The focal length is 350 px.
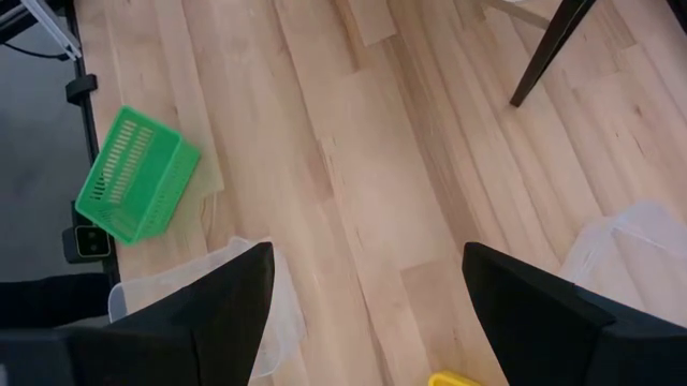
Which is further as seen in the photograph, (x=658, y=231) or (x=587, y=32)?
(x=587, y=32)

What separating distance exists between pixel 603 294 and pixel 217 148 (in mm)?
471

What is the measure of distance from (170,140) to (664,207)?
0.578 m

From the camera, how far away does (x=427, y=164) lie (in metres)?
0.392

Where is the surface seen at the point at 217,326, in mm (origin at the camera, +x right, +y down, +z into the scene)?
(-23, 25, 66)

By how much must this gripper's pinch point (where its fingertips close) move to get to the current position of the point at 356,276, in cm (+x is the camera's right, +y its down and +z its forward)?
(0.9, 7.3, 28.9)

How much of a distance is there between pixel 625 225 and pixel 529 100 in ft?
0.508

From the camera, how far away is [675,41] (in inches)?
13.36

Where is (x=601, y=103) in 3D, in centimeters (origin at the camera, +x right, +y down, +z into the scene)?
(26.7, -9.4, 35.0)

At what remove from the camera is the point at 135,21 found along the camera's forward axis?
541 millimetres

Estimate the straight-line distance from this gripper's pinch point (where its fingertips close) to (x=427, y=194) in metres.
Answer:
0.293

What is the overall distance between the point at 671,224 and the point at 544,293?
36.8cm

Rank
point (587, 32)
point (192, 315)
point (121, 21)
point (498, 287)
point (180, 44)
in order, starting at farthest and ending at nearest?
point (121, 21)
point (180, 44)
point (587, 32)
point (498, 287)
point (192, 315)

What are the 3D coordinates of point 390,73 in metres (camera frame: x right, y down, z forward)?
(0.060, -0.147, 0.416)

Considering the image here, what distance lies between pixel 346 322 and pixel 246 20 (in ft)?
1.384

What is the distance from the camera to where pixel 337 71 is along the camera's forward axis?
0.435 meters

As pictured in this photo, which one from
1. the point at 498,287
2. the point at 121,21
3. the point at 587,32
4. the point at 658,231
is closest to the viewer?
the point at 498,287

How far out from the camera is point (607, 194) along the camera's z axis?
340 millimetres

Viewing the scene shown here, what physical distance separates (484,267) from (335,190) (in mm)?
329

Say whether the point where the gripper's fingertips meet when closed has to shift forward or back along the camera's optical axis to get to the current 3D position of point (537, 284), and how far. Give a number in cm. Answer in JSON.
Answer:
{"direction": "back", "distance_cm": 3.5}

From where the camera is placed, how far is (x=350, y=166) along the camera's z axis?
0.416m

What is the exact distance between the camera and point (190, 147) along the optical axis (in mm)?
444

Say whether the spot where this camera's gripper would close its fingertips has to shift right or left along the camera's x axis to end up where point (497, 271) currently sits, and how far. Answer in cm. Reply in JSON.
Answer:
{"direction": "right", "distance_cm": 2.9}

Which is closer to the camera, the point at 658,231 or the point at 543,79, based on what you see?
the point at 658,231

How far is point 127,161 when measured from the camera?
1.582ft

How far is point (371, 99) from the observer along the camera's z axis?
0.419 m
